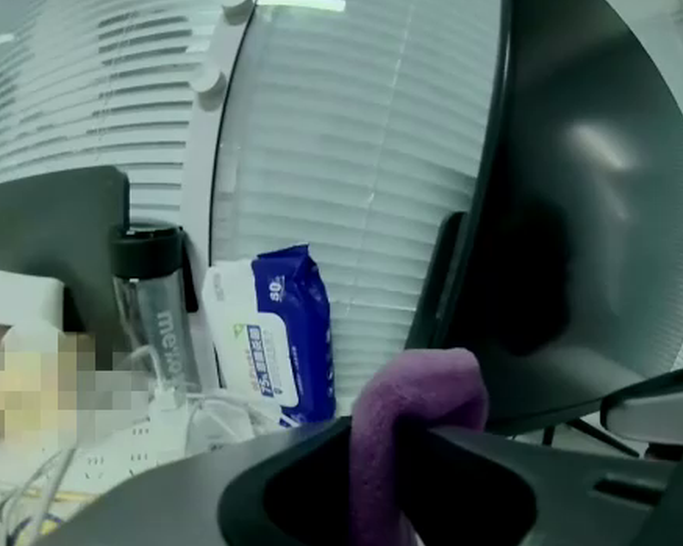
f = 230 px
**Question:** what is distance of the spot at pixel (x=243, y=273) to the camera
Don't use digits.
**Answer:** Twenty centimetres.

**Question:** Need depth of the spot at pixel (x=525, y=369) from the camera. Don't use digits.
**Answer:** Eleven centimetres.

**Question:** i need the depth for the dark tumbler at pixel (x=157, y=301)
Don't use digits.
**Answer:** Eighteen centimetres.

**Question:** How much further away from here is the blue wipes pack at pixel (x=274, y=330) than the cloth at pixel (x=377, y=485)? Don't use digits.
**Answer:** Twelve centimetres.

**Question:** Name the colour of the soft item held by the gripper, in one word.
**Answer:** Purple

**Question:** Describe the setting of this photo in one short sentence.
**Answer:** It looks like an indoor office space with window blinds in the background.

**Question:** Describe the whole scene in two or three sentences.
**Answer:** A dark gripper holds a soft purple cloth in the foreground. Behind it are a bottle with a black lid, a blue and white pack of wipes, and a white power strip with plugs and cables. A large, dark, glossy panel fills much of the right side, and pale blinds cover the background.

